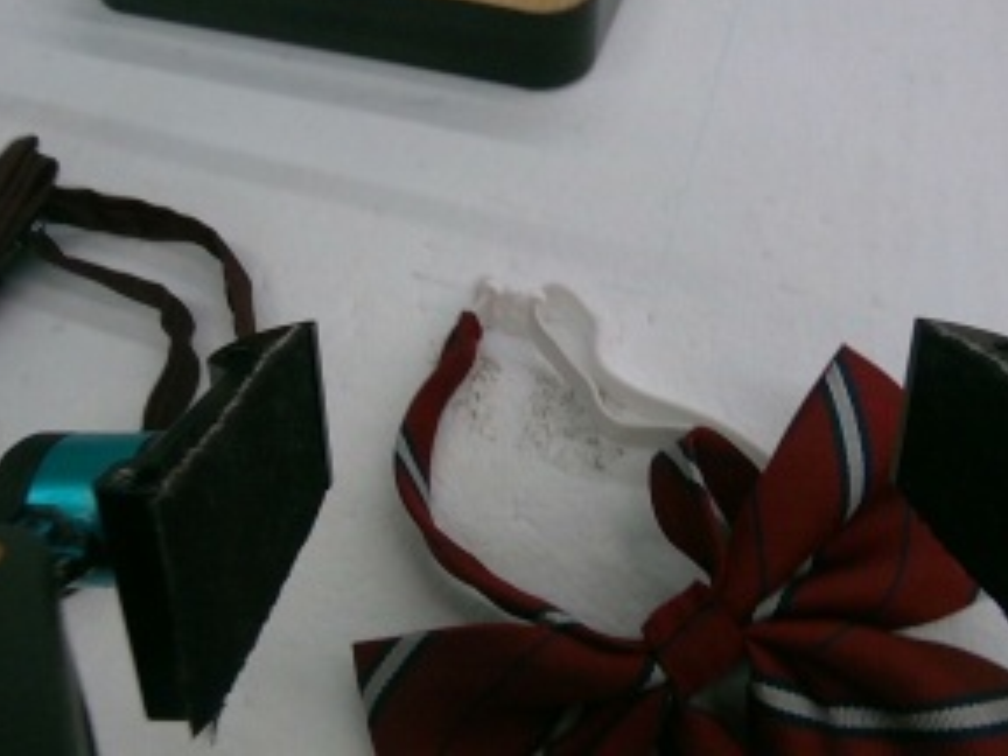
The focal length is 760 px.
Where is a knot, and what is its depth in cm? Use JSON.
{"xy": [694, 631], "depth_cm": 14.2}
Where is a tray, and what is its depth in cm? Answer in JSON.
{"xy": [337, 1], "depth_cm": 24.7}
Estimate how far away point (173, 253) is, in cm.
22.0
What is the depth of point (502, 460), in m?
0.184
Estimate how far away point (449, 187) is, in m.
0.232
